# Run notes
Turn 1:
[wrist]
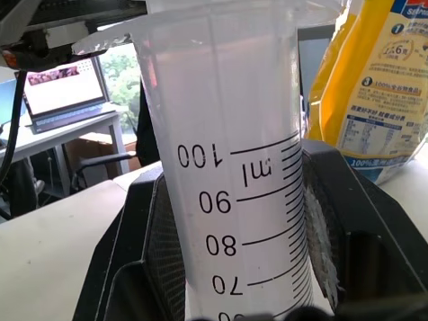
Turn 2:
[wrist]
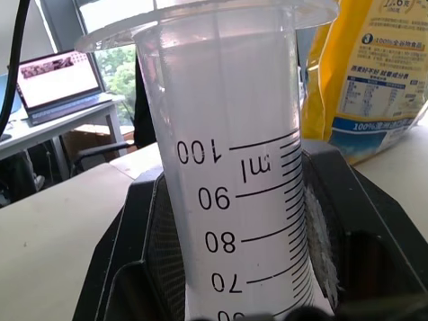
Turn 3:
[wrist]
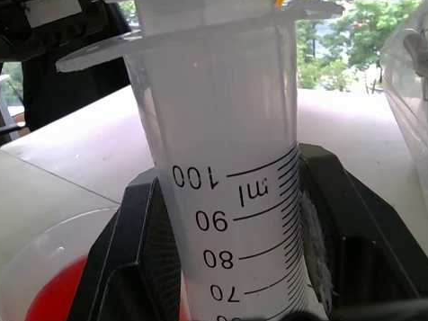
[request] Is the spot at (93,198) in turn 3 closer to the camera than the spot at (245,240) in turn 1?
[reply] No
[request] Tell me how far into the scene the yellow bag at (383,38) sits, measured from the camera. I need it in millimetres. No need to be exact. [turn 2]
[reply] 321
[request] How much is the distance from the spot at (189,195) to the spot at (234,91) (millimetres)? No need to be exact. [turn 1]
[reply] 24
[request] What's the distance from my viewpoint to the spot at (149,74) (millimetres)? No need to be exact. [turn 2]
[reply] 75
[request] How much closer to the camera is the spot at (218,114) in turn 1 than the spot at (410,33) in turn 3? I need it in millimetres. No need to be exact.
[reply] 240
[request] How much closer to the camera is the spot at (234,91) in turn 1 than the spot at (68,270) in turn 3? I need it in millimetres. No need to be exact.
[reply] 156
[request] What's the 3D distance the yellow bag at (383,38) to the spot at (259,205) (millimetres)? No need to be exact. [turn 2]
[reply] 308
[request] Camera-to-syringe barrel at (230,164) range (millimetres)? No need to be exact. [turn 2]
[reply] 72
